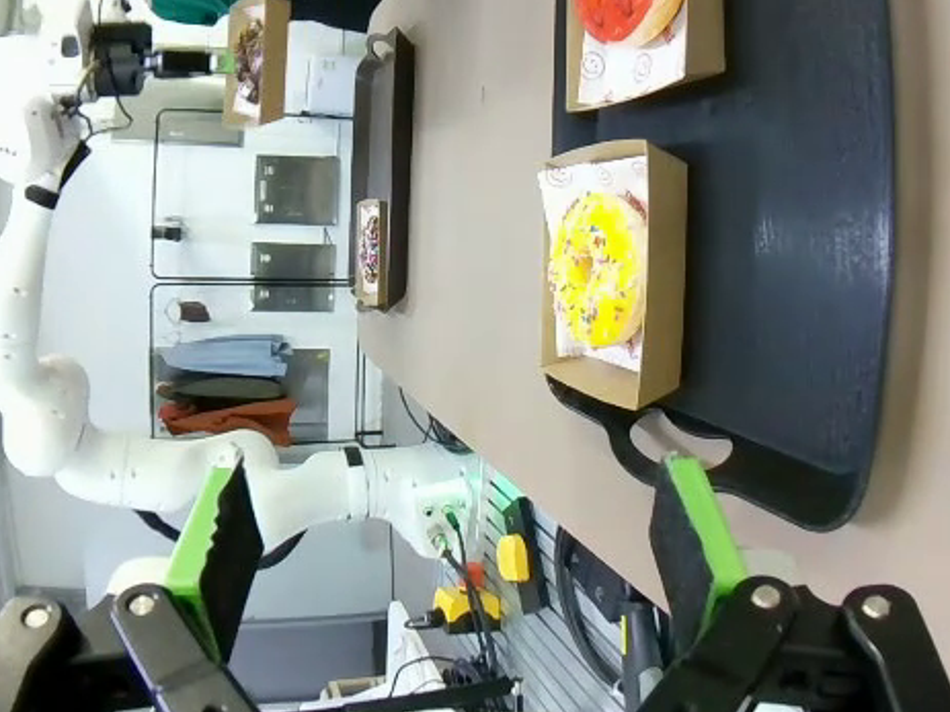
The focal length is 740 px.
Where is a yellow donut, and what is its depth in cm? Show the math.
Location: (596, 253)
Edge pixels: (597, 193), (597, 345)
Apparent size = 345 - 193 = 152 px
Real size ≈ 8.7 cm
Distance from the camera = focal length × real size / apparent size = 740 × 8.7 / 152 = 42.4 cm
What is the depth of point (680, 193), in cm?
38.6
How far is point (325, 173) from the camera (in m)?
4.424
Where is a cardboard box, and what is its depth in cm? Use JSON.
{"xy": [628, 388], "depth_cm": 39.2}
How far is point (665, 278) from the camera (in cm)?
38.2
